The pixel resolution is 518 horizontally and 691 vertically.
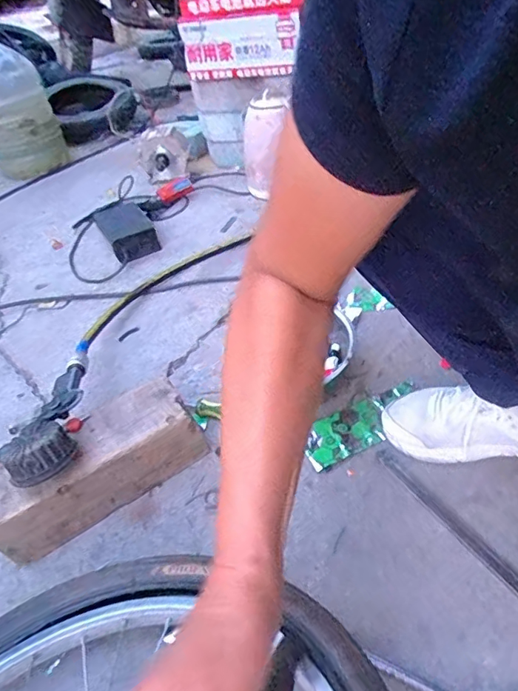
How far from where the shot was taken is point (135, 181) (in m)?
1.319

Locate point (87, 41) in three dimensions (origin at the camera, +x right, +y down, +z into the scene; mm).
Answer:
(-809, -1451, 2447)

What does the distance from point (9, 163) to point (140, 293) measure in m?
0.832

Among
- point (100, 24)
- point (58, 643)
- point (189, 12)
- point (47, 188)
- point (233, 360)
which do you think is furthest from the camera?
point (100, 24)

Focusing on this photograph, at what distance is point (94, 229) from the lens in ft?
3.838

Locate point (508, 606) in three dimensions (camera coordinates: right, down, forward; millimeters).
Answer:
(246, 258, 454)

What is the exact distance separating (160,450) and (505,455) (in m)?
0.419

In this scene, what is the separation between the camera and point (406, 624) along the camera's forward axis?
0.462 meters

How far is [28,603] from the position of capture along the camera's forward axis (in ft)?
1.602

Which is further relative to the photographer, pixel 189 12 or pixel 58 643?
pixel 189 12

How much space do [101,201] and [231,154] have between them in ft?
1.230

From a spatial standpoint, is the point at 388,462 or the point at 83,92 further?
the point at 83,92

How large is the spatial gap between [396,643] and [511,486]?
8.81 inches

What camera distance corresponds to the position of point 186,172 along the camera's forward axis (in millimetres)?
1386

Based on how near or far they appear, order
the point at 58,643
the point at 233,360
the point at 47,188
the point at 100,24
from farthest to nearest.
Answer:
1. the point at 100,24
2. the point at 47,188
3. the point at 58,643
4. the point at 233,360

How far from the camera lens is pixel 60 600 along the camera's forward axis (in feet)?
1.591

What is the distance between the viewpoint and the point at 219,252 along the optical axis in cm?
104.3

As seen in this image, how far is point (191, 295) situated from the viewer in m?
0.947

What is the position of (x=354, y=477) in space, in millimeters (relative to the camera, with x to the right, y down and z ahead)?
(118, 163, 587)

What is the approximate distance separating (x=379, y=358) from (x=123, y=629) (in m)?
0.483

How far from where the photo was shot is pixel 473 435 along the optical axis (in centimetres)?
53.9

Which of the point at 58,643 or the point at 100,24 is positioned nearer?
the point at 58,643

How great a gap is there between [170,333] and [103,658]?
505mm
